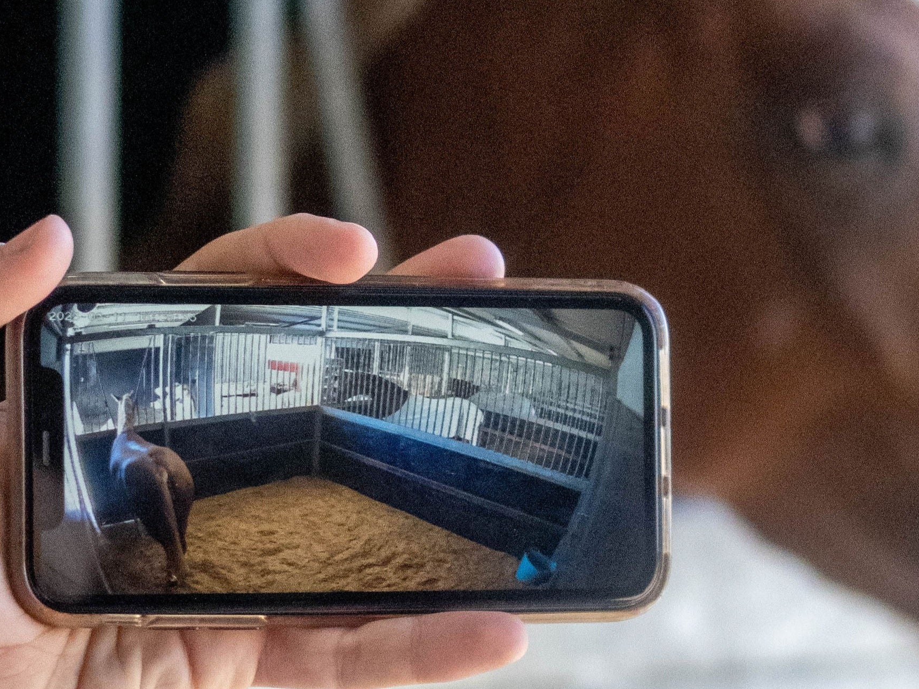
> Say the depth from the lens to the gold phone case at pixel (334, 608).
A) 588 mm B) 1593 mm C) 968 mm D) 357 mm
D
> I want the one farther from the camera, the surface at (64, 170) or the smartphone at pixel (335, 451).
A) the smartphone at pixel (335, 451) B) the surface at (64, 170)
B
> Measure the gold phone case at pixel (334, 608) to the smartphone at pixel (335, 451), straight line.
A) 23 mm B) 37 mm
B
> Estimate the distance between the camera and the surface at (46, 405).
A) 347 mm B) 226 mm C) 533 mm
A
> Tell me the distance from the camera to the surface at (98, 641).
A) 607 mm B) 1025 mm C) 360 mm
C
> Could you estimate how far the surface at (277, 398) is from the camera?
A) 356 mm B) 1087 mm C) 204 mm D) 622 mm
A
